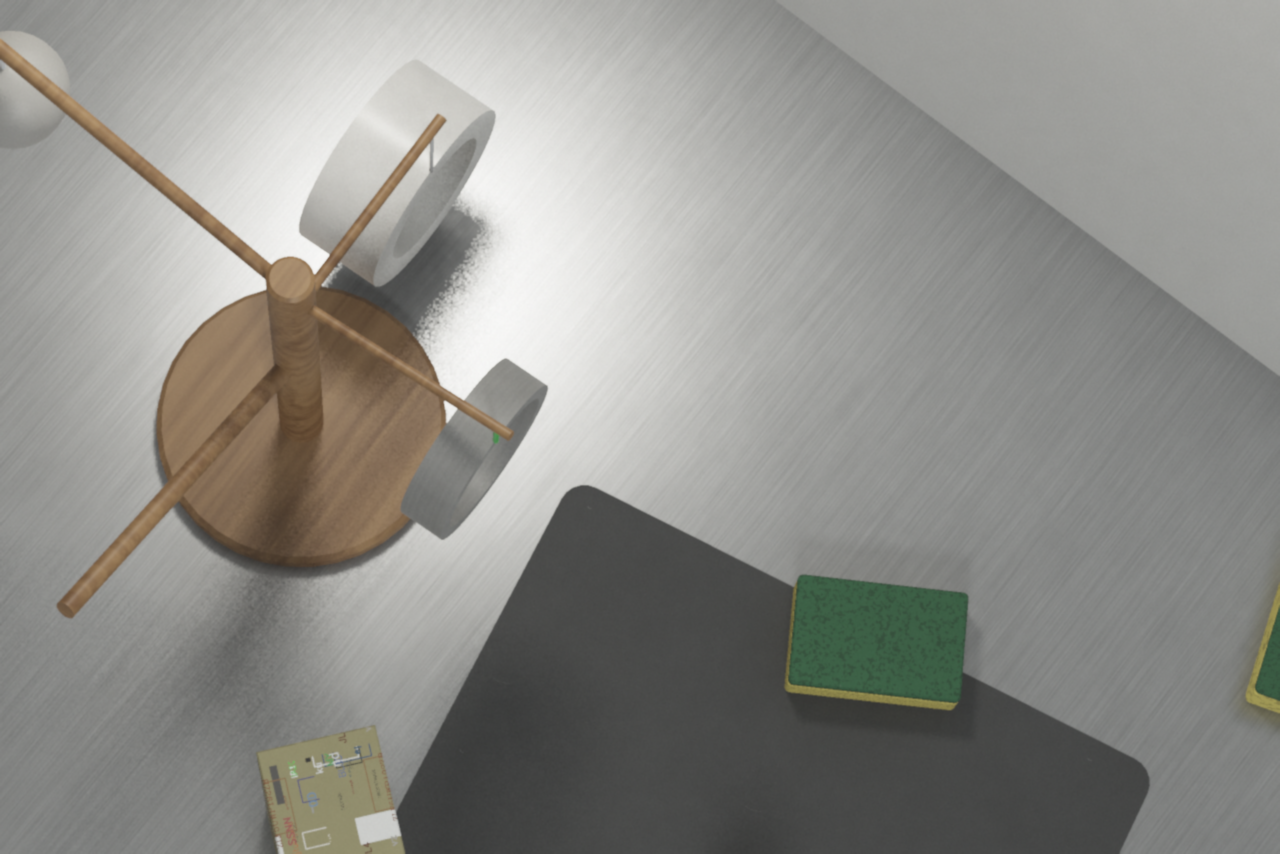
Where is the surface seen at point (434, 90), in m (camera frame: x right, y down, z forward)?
(-0.106, -0.174, 2.010)

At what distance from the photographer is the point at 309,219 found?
6.603 ft

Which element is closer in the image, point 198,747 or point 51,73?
point 51,73

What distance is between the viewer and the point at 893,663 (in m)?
2.064

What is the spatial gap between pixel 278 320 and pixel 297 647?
0.257 metres

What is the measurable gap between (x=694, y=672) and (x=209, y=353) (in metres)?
0.313

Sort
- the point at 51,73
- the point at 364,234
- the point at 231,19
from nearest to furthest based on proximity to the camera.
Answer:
the point at 51,73 < the point at 364,234 < the point at 231,19

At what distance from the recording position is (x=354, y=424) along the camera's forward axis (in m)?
2.092

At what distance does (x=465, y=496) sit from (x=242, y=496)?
188 millimetres

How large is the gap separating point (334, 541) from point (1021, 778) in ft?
1.274

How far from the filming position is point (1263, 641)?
6.879 feet

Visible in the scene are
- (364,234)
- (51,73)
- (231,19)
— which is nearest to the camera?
(51,73)

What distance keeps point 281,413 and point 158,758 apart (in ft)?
0.635

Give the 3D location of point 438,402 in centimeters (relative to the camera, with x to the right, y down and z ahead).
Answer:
(-10.9, -1.3, 209.8)

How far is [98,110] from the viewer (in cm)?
214.5

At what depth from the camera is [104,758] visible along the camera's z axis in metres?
2.050

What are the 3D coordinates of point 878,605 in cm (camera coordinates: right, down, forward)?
(12.7, 9.5, 207.2)

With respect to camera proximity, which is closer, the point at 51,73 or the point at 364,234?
the point at 51,73

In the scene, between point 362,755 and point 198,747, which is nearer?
point 362,755

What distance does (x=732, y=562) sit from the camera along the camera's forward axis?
6.886 feet

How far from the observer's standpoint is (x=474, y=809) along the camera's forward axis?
2.054m

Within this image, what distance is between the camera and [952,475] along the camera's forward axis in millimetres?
2120

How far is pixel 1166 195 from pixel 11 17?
644 mm
